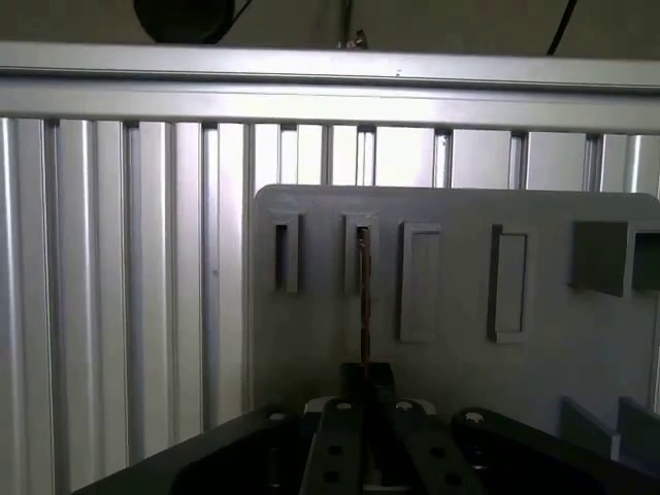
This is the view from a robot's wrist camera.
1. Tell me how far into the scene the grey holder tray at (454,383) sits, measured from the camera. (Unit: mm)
209 mm
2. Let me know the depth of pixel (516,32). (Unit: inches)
38.6 in
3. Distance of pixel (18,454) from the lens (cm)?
21.5 cm
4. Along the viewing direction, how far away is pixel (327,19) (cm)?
98.2 cm
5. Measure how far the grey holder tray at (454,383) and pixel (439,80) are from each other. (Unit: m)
0.154 m
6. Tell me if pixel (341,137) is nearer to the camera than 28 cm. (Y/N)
Y
